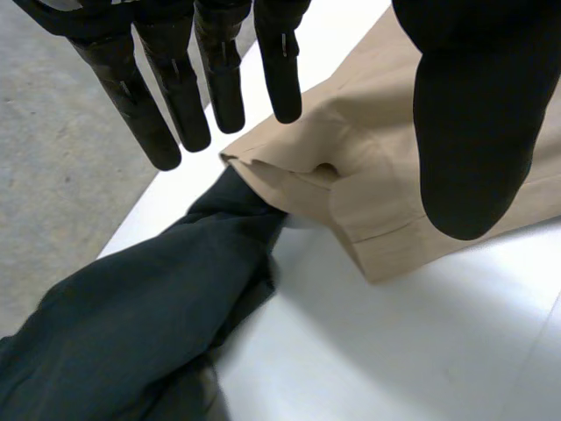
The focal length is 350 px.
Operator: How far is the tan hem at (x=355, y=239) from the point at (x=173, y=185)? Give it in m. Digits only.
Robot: 0.351
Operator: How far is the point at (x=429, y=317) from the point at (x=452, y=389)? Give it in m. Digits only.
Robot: 0.034
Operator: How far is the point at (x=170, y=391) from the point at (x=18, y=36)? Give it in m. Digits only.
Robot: 0.478
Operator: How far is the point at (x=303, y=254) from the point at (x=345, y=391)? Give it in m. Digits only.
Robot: 0.096
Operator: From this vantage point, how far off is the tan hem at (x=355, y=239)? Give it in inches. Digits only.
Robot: 8.5
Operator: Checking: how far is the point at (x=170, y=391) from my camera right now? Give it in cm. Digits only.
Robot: 20.9
